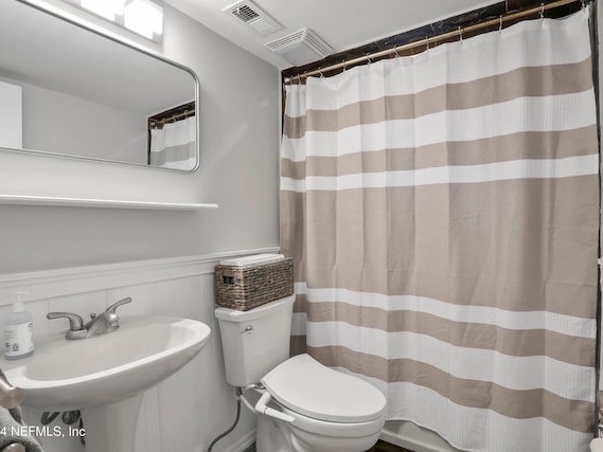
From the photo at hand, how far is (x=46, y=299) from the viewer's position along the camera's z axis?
1.05 metres

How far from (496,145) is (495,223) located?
34cm

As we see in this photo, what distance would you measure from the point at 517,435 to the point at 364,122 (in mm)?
1593

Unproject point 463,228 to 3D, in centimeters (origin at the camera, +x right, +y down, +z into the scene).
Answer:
(75, 1, 145)

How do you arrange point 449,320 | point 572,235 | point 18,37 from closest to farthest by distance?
point 18,37, point 572,235, point 449,320

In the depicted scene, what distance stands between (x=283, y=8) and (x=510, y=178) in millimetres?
1245

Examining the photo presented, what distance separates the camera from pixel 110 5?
1223 millimetres

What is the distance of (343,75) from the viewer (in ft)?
5.81

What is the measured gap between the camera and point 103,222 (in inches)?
47.3

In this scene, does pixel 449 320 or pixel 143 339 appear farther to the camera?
pixel 449 320

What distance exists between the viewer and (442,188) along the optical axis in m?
1.48

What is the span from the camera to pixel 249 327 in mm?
1470

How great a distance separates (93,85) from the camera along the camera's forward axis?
1193mm

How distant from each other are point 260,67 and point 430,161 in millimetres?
1122

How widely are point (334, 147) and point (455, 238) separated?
2.69 feet

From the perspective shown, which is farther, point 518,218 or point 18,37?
point 518,218

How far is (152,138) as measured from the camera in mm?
1346

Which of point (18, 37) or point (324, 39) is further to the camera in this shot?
point (324, 39)

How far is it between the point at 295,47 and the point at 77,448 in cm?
195

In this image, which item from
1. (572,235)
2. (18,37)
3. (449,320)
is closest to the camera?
(18,37)

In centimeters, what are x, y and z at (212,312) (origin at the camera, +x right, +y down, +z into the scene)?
(-43, 42, 156)

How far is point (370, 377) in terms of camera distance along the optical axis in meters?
1.69

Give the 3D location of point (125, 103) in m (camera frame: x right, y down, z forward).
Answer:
(-0.70, -0.49, 1.28)
